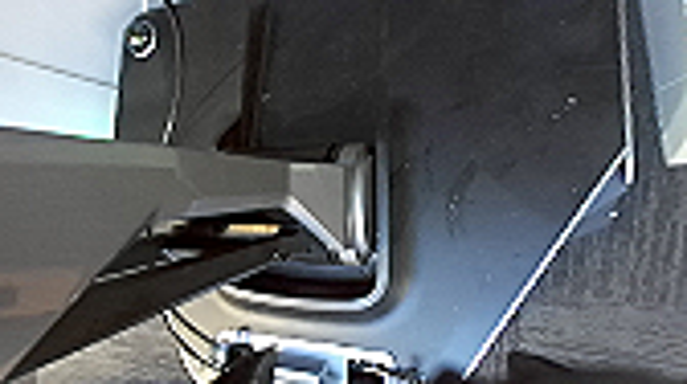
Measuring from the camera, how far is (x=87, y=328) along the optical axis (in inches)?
5.11

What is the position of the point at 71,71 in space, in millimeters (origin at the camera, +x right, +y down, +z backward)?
(-403, -191, -545)

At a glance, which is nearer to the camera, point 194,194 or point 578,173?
point 194,194

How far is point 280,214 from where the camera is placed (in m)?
0.269

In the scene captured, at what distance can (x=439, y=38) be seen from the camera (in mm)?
397

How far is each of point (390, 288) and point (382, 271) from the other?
0.034 meters

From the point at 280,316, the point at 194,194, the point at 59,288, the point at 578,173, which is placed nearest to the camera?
the point at 59,288

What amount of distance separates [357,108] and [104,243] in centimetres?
36.5

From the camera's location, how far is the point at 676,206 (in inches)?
22.04

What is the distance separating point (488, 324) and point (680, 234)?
449 mm

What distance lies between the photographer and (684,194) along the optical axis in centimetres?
55.6

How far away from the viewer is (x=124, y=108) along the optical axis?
21.30 inches

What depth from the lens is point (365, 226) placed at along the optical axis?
0.339 meters

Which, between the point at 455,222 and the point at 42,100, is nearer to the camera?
the point at 455,222

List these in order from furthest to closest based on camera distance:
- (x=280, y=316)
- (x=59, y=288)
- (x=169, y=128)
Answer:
(x=169, y=128), (x=280, y=316), (x=59, y=288)

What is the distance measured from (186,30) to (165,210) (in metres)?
0.466

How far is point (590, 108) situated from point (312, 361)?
0.395 m

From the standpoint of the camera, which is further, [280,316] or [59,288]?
[280,316]

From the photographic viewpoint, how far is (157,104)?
1.708 ft

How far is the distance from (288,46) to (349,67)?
0.333 ft

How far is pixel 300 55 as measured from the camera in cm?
49.0

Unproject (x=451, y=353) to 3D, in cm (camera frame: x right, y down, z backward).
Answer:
(12.1, 16.3, -36.6)

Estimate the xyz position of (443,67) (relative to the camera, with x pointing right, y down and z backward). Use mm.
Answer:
(121, -141, -392)
